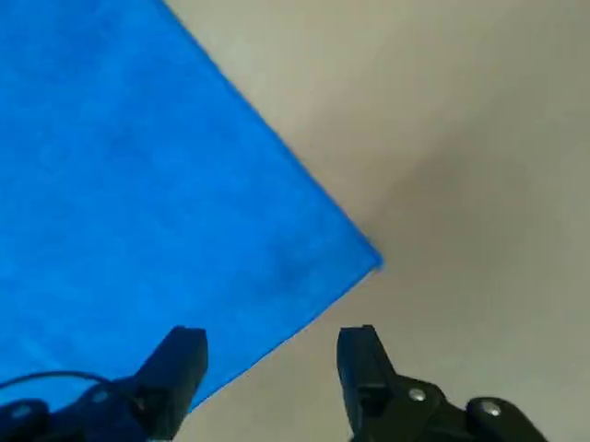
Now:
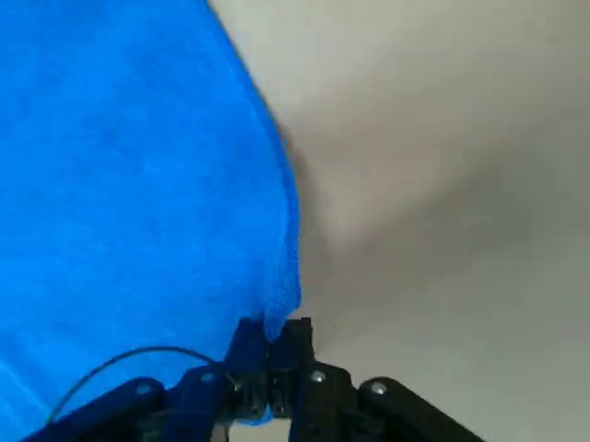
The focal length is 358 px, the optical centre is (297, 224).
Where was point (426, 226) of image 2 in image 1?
[392, 173]
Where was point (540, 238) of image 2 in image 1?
[486, 166]
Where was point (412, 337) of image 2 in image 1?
[403, 273]
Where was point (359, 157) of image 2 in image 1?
[326, 127]
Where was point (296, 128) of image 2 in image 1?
[272, 113]
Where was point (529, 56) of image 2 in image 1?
[439, 24]
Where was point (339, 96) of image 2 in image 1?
[301, 82]
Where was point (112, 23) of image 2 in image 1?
[116, 59]
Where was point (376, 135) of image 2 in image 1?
[336, 107]
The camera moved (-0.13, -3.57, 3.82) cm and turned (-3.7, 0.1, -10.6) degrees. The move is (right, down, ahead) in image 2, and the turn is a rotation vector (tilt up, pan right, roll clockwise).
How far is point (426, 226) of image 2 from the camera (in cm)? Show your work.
In image 1: (392, 173)
Lens distortion: small
With the camera's turn undone = (392, 173) rotated by (3.7, -0.1, 10.6) degrees = (402, 168)
Shift in y = 168 - 226 = -58 px
Pixels from centre = 168 - 224 = -56 px
Depth = (focal length * move down - pixels from centre * move ahead) / shift = (358 * (-3.57) - (-56) * 3.82) / (-58) = (-1278.06 - (-213.92)) / (-58) = -1064.14 / (-58) = 18.3 cm
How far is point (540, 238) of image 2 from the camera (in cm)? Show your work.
In image 1: (486, 166)
Lens distortion: small
With the camera's turn undone = (486, 166) rotated by (3.7, -0.1, 10.6) degrees = (497, 178)
Shift in y = 178 - 238 = -60 px
Pixels from centre = 178 - 224 = -46 px
Depth = (focal length * move down - pixels from centre * move ahead) / shift = (358 * (-3.57) - (-46) * 3.82) / (-60) = (-1278.06 - (-175.72)) / (-60) = -1102.34 / (-60) = 18.4 cm
